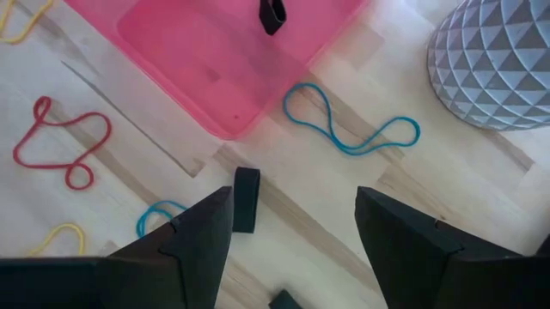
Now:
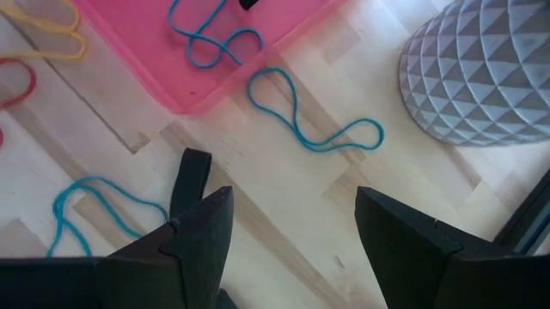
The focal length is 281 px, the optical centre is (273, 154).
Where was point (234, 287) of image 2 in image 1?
[294, 288]
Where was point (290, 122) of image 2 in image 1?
[327, 131]
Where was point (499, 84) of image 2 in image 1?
[531, 70]
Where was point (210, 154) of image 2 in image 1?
[258, 170]
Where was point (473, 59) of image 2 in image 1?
[499, 48]
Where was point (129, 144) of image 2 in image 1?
[188, 169]
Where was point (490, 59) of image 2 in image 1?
[517, 47]
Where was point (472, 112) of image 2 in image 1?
[508, 99]
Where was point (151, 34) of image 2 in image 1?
[195, 72]
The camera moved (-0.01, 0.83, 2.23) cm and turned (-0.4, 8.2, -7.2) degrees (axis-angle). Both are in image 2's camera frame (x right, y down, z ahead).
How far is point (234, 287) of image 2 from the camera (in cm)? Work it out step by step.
Match in image 1: (294, 288)
Lens distortion: small
Without the rotation = (294, 288) rotated by (0.4, -8.2, 7.2) degrees = (237, 285)
Parallax in x = 237 - 234 = 3 px, too small to triangulate
Depth by eye ~ 22.4 cm
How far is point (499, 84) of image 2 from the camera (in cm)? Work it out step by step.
Match in image 1: (531, 70)
Lens distortion: small
Without the rotation = (531, 70) rotated by (0.4, -8.2, 7.2) degrees = (473, 104)
Parallax in x = 473 - 499 = -26 px
Pixels from centre = 473 - 273 = 200 px
Depth = (focal length * move right - pixels from centre * move ahead) / parallax = (281 * (-0.01) - 200 * 2.23) / (-26) = (-2.81 - 446) / (-26) = -448.81 / (-26) = 17.3 cm
